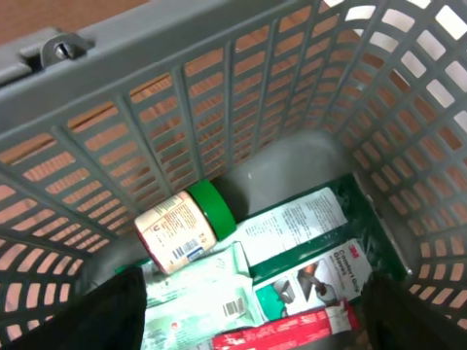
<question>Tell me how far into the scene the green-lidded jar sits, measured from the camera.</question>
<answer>The range from the camera to the green-lidded jar is 30 cm.</answer>
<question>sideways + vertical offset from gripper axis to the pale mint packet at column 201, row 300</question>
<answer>The alignment correction needed for the pale mint packet at column 201, row 300 in the gripper's own frame is 5 cm left and 17 cm down.</answer>
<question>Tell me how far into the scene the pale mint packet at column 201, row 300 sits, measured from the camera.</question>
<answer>The range from the camera to the pale mint packet at column 201, row 300 is 31 cm.</answer>
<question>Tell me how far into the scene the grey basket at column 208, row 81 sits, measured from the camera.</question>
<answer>The range from the camera to the grey basket is 21 cm.</answer>
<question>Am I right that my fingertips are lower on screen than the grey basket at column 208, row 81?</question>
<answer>Yes.</answer>
